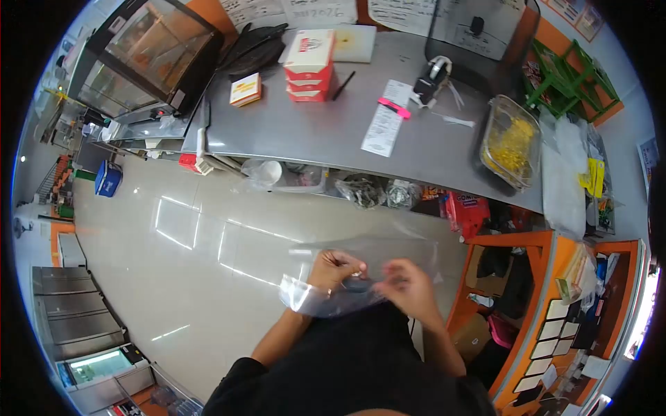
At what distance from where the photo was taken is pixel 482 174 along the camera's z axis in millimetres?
577

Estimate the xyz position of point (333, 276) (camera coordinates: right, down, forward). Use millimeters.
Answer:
(-12, 113, 373)

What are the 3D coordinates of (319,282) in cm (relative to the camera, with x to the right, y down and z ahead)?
(-3.7, 12.6, 37.7)

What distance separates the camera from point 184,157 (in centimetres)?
131.9

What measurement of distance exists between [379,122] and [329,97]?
0.18 meters

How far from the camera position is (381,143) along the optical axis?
54.3 cm

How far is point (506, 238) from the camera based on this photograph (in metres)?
1.06

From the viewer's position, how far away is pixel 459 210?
107.5cm

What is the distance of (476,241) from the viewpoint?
102.9 cm

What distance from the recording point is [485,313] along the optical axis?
1026 millimetres

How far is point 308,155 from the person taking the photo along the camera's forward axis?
1.08m

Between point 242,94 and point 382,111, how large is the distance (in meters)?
0.47

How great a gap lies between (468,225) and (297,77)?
3.780 feet

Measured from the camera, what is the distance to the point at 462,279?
1093 millimetres

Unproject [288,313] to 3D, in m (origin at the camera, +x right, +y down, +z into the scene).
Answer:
(-0.099, 0.190, 0.368)

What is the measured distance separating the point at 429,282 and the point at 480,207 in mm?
978

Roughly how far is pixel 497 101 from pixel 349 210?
3.191ft
